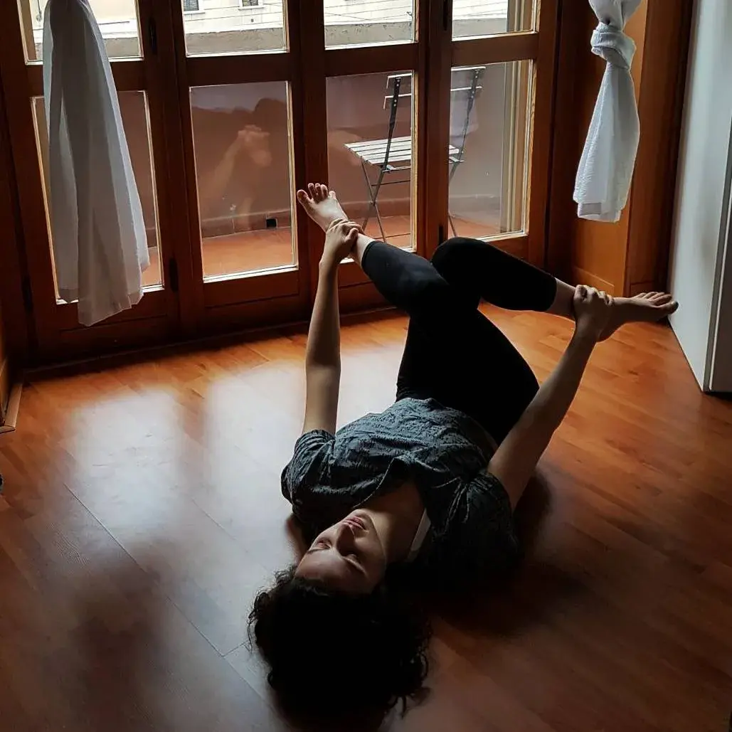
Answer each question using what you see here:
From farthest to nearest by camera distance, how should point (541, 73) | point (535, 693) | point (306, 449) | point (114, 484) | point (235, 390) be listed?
point (541, 73)
point (235, 390)
point (114, 484)
point (306, 449)
point (535, 693)

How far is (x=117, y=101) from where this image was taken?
2820mm

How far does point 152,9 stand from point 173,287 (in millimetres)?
897

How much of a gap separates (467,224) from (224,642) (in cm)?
232

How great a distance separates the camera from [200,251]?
10.9 feet

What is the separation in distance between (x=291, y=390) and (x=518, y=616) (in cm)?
125

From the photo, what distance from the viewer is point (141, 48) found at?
299 centimetres

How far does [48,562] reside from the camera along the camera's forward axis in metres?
2.12

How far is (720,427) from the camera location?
269 cm

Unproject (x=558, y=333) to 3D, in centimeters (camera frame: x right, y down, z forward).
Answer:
(68, -11, 339)

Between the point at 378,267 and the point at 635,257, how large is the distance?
5.02 ft

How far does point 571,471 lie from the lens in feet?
8.09

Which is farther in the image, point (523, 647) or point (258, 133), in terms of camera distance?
point (258, 133)

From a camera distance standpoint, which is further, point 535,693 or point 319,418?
point 319,418

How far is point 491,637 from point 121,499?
101cm

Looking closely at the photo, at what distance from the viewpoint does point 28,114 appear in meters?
2.89

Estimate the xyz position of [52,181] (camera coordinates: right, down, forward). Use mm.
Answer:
(-890, -524, 2721)

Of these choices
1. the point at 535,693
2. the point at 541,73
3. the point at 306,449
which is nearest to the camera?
the point at 535,693

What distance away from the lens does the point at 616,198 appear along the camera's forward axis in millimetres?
3221

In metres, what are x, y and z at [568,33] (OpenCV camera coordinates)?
(0.74, -1.22, 3.52)

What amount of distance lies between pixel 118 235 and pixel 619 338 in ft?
5.60

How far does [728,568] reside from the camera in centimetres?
206

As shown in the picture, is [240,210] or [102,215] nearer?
[102,215]
